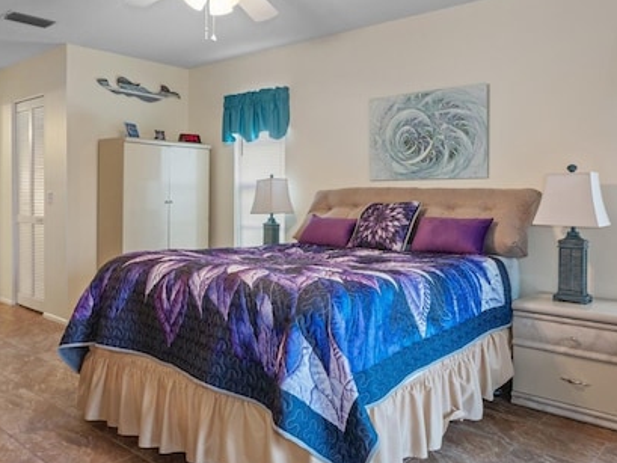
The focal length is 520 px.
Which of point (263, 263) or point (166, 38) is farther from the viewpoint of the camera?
point (166, 38)

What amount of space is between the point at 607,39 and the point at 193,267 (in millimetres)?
2764

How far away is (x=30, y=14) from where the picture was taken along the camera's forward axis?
393 cm

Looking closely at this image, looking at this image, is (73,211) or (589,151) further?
(73,211)

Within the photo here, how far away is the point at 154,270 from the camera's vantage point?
8.07 ft

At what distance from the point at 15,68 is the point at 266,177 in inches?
117

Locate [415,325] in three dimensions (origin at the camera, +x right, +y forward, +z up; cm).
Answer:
(45, 224, -39)

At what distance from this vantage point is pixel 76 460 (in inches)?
93.7

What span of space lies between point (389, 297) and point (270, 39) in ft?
10.6

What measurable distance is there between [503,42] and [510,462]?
103 inches

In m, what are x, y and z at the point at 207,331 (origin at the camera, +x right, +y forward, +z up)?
(-0.41, 2.12, -0.40)

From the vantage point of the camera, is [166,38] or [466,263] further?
[166,38]

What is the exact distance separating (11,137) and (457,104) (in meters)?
4.68

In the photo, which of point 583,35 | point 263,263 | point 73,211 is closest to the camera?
point 263,263

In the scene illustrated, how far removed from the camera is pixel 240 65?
5.17 metres

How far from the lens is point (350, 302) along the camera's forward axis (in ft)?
6.30

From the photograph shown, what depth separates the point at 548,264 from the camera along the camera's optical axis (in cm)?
339

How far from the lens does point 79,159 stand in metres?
4.86

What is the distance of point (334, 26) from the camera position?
4186 mm

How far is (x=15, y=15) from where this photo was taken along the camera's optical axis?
3952mm

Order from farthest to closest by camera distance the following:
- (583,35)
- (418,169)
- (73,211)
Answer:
(73,211)
(418,169)
(583,35)

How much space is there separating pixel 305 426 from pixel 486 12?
121 inches

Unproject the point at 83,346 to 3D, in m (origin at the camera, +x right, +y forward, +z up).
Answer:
(-1.14, 2.68, -0.58)
